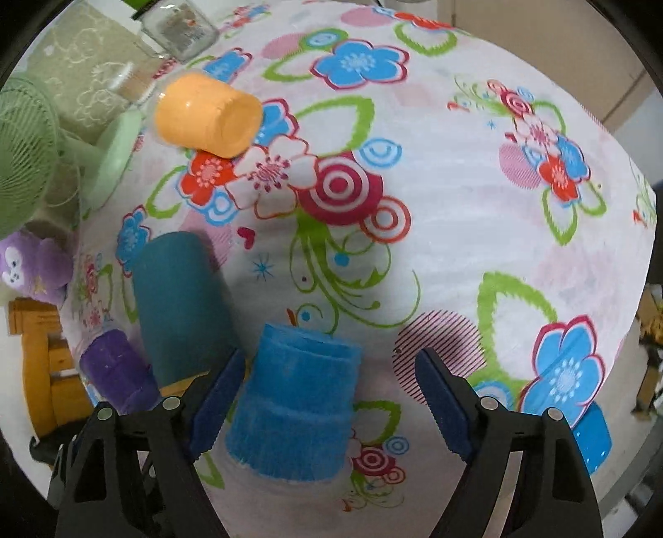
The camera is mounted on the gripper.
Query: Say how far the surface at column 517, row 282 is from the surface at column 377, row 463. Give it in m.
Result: about 0.152 meters
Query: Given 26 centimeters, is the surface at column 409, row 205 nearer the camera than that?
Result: yes
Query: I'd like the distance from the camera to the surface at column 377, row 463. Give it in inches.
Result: about 5.7 inches
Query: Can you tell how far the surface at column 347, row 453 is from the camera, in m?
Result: about 0.150 meters
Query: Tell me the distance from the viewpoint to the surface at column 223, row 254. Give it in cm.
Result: about 18.1 centimeters
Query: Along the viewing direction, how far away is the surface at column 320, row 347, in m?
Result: about 0.106 meters
